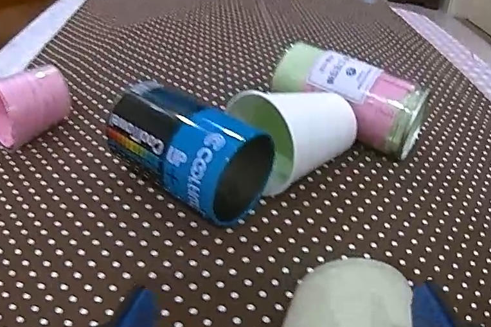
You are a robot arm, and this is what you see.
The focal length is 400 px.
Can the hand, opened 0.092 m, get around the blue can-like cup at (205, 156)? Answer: yes
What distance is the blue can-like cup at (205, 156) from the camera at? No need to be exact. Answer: I'd say 9 in.
